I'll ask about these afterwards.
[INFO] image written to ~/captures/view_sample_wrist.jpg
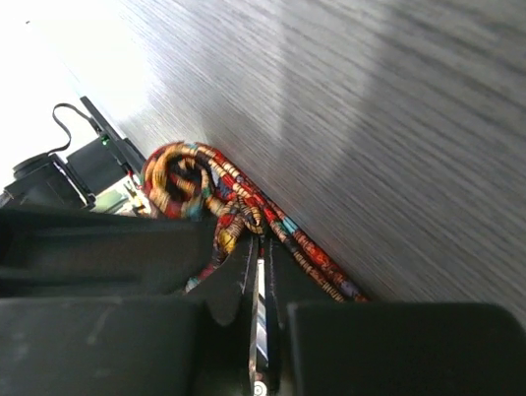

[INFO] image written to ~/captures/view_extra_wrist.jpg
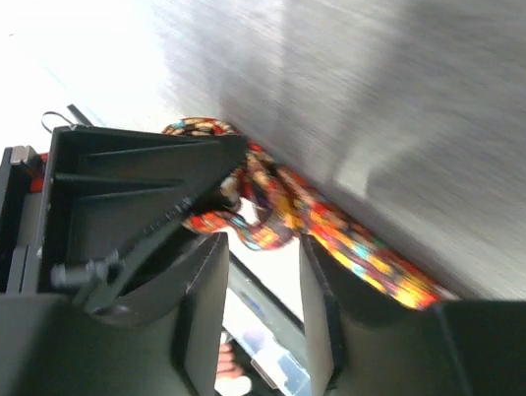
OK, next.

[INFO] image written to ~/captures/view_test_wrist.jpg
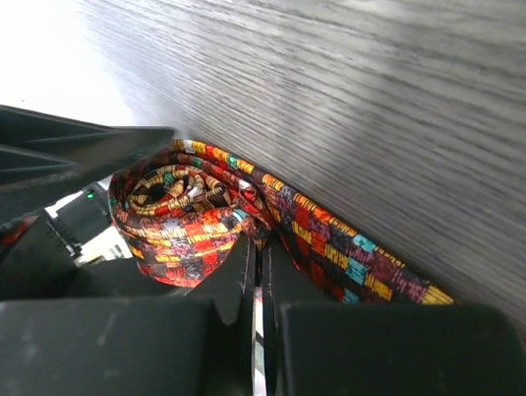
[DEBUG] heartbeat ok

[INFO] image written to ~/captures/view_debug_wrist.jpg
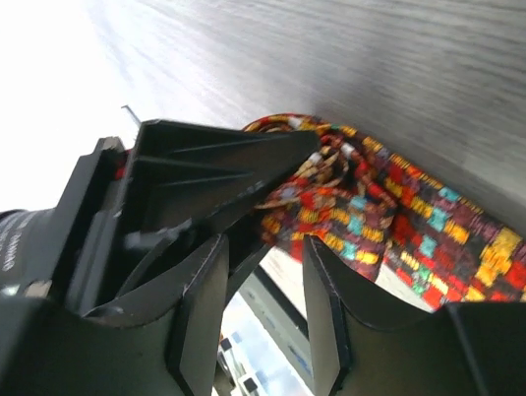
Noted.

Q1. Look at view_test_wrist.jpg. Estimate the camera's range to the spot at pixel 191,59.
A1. About 4.9 inches from the camera.

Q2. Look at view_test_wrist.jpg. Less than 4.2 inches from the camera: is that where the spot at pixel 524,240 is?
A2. yes

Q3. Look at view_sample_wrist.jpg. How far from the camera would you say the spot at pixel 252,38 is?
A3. Maybe 3.1 inches.

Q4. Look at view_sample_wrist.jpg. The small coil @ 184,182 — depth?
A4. 5.9 inches from the camera.

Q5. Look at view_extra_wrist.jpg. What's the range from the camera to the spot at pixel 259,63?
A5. The depth is 5.2 inches.

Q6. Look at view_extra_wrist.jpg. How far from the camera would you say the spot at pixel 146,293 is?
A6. Close to 3.3 inches.

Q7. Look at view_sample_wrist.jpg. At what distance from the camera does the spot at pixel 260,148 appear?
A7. About 4.5 inches from the camera.

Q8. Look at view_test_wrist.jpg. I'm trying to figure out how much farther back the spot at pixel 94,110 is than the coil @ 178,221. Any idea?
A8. The gap is 5.8 inches.

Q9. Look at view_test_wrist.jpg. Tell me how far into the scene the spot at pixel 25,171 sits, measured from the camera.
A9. 5.6 inches or so.

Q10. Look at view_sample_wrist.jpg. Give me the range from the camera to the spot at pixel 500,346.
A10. 1.2 inches, roughly.

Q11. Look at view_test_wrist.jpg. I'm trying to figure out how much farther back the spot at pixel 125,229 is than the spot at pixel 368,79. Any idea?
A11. It's 2.8 inches farther away.

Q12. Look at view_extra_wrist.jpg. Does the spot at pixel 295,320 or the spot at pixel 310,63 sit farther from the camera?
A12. the spot at pixel 295,320

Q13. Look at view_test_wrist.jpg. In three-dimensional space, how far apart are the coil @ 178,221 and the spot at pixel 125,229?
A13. They're about 0.9 inches apart.

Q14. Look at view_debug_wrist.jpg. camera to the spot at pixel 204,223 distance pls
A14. 5.7 inches or so.

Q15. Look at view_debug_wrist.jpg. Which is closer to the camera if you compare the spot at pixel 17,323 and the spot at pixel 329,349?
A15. Looks like the spot at pixel 17,323.

